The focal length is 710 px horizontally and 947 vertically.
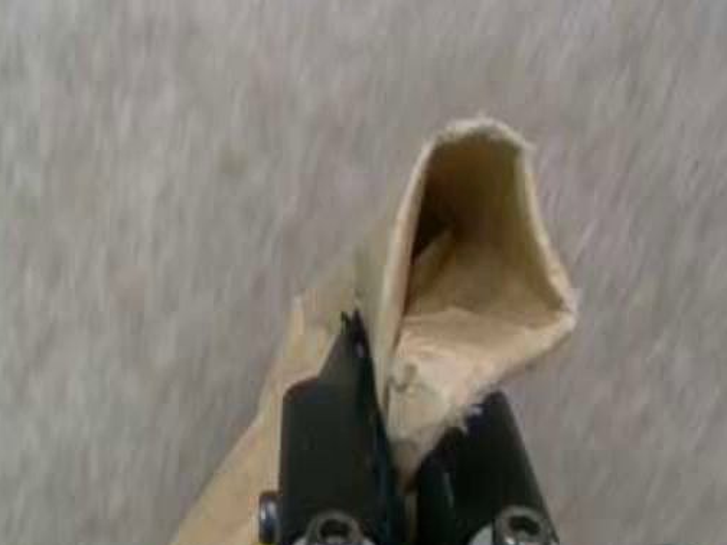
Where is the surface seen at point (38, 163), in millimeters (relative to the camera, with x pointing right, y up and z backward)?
(-89, 22, -189)

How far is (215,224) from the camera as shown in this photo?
18.3 cm

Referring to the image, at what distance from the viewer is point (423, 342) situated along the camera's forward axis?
118mm

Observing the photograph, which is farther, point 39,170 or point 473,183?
point 39,170

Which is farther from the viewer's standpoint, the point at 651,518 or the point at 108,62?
the point at 108,62

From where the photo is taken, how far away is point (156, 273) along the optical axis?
0.177 m

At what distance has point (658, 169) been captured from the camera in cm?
19.2

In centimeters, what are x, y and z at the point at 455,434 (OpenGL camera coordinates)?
(1.4, -1.9, -11.0)

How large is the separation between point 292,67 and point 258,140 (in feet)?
0.068

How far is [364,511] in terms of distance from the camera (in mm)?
97

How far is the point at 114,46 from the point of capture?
20.5 cm

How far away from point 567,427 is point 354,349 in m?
0.062

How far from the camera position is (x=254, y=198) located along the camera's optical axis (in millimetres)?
186

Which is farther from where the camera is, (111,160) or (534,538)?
(111,160)

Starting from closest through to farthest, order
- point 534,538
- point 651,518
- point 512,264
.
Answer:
1. point 534,538
2. point 512,264
3. point 651,518

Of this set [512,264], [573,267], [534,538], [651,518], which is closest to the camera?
[534,538]

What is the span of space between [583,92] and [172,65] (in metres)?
0.114

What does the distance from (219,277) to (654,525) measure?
111mm

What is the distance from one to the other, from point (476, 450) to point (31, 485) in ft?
0.353

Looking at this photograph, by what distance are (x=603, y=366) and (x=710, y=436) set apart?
0.026 m

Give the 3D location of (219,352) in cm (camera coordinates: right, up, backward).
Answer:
(-3.5, -1.5, -16.9)

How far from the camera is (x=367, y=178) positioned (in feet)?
0.620

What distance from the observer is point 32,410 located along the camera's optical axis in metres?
0.163
